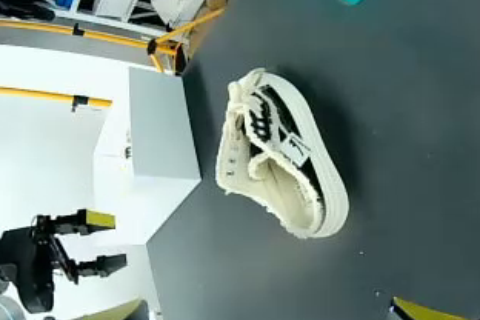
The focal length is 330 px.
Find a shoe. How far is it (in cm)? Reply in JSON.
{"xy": [277, 156], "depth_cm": 34.1}
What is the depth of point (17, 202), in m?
1.336
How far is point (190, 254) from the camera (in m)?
0.654
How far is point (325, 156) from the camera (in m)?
0.373
